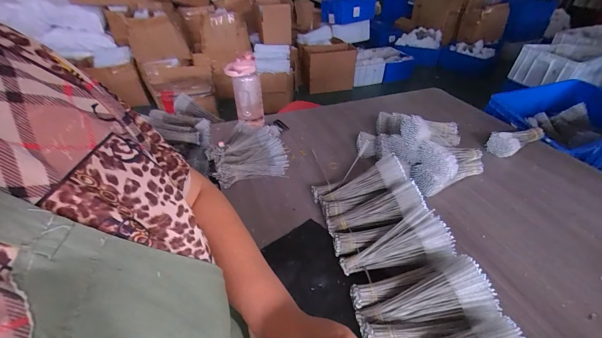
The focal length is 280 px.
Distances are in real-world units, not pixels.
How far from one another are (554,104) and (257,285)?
1.774 metres

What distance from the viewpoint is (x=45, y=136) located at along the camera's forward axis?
162mm

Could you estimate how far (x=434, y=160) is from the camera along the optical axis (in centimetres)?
80.3

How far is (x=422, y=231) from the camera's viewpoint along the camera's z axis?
0.582 metres

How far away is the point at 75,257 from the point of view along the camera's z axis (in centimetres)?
14.5

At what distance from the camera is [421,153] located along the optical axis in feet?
2.750

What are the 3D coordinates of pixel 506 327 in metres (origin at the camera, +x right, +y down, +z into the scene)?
(0.309, 0.239, 0.418)

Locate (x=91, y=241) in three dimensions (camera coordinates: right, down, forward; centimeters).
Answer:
(-11.6, 4.0, 15.4)

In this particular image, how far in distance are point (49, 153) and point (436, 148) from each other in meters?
0.841

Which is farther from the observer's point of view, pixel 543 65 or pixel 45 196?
pixel 543 65

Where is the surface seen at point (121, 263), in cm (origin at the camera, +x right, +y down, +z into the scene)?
(-10.4, 5.5, 16.0)

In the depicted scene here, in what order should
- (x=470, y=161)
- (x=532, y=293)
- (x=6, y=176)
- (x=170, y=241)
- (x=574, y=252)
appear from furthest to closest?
(x=470, y=161) > (x=574, y=252) > (x=532, y=293) > (x=170, y=241) > (x=6, y=176)

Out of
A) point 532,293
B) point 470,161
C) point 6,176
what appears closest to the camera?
point 6,176

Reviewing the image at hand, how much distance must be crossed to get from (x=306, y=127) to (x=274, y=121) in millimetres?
149

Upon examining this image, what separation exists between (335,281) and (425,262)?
0.642 ft

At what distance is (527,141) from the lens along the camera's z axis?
1.055 m

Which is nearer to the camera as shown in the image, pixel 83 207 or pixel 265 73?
pixel 83 207

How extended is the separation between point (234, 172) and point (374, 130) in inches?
23.13

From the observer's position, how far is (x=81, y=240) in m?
0.151

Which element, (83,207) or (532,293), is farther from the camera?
(532,293)

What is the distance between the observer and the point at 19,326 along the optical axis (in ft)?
0.385

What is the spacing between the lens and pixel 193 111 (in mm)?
1386

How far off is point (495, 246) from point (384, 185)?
31.1cm
